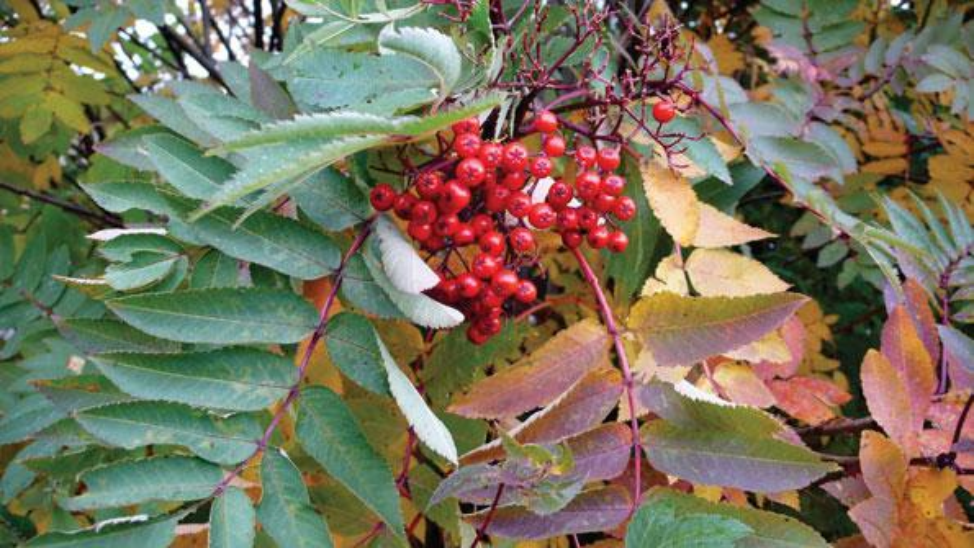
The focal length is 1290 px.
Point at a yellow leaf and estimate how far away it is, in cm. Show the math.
Pixel: (730, 274)
Edge pixels: (686, 265), (788, 285)
Size in pixels = √((788 − 686)² + (285 − 265)²) = 104 px
Physical size ≈ 3.6 cm
Depth = focal length × physical size / size in pixels = 1290 × 3.6 / 104 = 44.7 cm
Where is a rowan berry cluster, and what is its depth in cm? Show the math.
Pixel: (508, 213)
Edge pixels: (423, 246), (619, 161)
Size in pixels = √((619 − 423)² + (246 − 161)²) = 214 px
Physical size ≈ 6.9 cm
Depth = focal length × physical size / size in pixels = 1290 × 6.9 / 214 = 41.6 cm
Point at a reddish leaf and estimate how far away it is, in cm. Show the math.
Pixel: (562, 521)
Edge pixels: (473, 525), (629, 506)
Size in pixels = √((629 − 473)² + (525 − 506)²) = 157 px
Physical size ≈ 4.6 cm
Depth = focal length × physical size / size in pixels = 1290 × 4.6 / 157 = 37.8 cm
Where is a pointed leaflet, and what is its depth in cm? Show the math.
Pixel: (220, 314)
Edge pixels: (105, 303), (316, 319)
Size in pixels = √((316 − 105)² + (319 − 303)²) = 212 px
Physical size ≈ 6.2 cm
Depth = focal length × physical size / size in pixels = 1290 × 6.2 / 212 = 37.7 cm
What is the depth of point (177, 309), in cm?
37.2
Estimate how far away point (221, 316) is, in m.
0.375
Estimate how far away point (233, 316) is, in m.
0.376
